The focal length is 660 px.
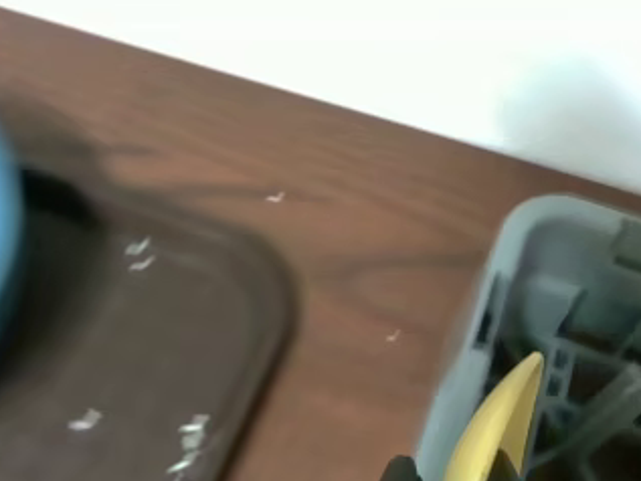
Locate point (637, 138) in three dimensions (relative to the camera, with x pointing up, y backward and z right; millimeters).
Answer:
(53, -317, 162)

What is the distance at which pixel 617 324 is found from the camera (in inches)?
10.35

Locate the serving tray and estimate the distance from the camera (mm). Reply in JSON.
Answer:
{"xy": [96, 457], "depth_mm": 281}

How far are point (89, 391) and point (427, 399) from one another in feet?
0.476

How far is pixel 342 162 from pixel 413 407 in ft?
0.460

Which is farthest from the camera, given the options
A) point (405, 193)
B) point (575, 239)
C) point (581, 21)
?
point (405, 193)

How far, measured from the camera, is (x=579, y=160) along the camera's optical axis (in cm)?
34.4

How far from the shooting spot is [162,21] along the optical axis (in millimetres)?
379

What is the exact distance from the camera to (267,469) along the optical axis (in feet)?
0.913

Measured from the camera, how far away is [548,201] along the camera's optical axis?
0.740 ft

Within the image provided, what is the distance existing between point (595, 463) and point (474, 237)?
12.9 centimetres

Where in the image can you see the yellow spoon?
(488,441)

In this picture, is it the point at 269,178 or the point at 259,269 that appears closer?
the point at 259,269

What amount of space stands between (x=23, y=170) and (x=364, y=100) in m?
0.177

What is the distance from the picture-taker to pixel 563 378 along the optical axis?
0.274m

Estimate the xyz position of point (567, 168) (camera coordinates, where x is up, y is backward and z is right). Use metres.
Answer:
(0.041, -0.353, 0.138)

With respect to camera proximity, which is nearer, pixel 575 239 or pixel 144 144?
pixel 575 239

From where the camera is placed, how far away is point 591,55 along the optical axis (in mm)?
289

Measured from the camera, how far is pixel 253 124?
1.229 ft
